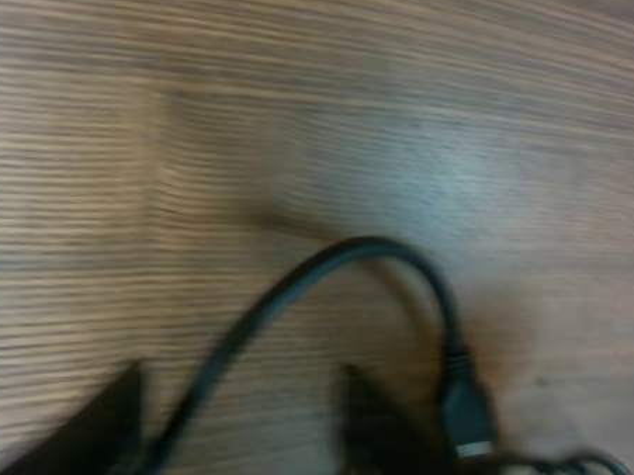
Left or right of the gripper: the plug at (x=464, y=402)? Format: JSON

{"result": "right"}

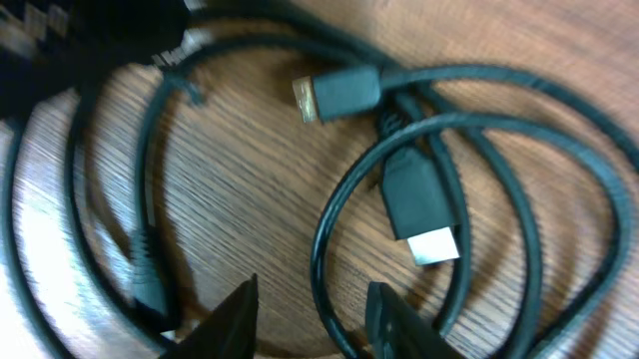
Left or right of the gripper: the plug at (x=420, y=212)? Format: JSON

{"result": "right"}

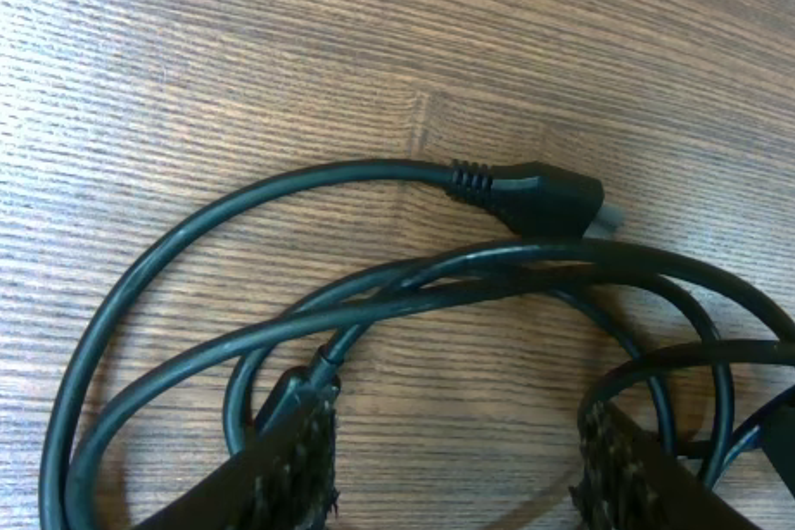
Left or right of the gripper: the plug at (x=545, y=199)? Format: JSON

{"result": "right"}

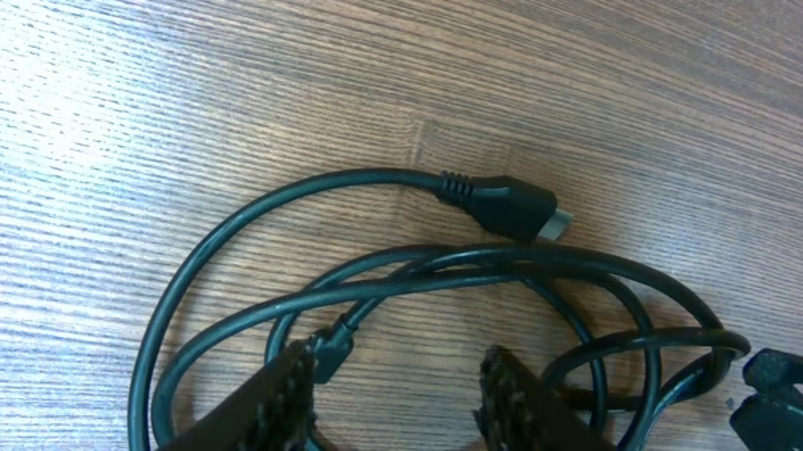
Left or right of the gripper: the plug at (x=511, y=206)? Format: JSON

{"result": "right"}

